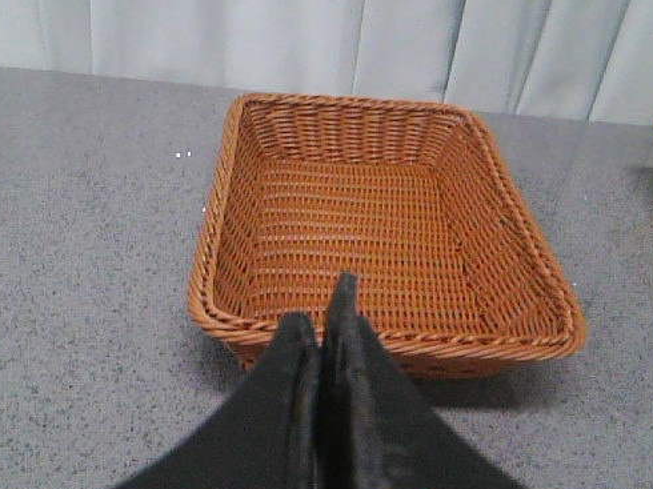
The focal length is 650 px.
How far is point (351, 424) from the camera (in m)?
0.082
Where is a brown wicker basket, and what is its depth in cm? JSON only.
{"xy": [392, 192], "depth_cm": 61.0}
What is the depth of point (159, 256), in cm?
51.6
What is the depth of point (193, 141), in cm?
67.9
